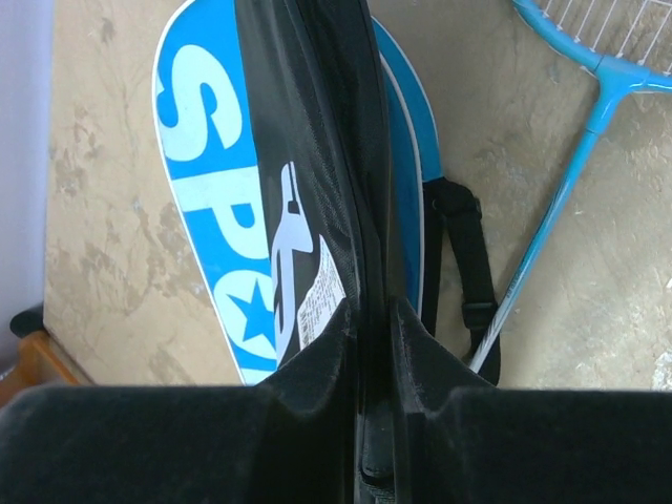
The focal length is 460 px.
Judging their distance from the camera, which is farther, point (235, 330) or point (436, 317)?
point (235, 330)

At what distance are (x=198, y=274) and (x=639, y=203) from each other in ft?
1.246

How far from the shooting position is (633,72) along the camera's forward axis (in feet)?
0.591

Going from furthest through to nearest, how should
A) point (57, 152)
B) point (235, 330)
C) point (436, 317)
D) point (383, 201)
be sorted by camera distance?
point (57, 152) > point (235, 330) > point (436, 317) > point (383, 201)

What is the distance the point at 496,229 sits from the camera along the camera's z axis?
264 millimetres

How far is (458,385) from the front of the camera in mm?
76

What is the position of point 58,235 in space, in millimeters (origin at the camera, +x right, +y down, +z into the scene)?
(-349, -20, 608)

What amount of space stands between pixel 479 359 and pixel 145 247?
368mm

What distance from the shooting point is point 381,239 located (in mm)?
128

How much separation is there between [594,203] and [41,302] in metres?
0.819

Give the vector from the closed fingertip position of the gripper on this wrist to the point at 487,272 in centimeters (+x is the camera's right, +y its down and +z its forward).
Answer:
(7.9, -0.5, 12.1)

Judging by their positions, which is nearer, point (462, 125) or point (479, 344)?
point (462, 125)

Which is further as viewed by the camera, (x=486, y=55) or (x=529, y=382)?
(x=529, y=382)

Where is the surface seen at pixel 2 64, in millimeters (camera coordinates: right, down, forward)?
(-307, -174, 454)

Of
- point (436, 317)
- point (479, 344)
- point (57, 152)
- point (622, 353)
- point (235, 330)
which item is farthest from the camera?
point (57, 152)

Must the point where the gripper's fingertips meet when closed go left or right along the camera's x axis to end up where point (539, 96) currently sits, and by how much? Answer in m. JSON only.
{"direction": "right", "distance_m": 0.090}

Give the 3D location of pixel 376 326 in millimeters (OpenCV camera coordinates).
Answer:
(11, 20, 122)

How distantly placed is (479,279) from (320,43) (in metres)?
0.185

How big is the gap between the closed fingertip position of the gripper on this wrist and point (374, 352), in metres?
0.031

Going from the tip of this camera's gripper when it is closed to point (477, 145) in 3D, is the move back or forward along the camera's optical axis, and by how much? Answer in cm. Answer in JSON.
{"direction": "forward", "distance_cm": 10.2}

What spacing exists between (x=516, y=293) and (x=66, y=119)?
46.8 cm

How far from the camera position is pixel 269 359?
42.8cm

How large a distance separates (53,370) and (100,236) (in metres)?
0.369

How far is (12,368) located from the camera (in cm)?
86.1

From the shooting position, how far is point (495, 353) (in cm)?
29.2

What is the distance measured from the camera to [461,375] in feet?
0.269

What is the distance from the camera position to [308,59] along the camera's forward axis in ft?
0.444
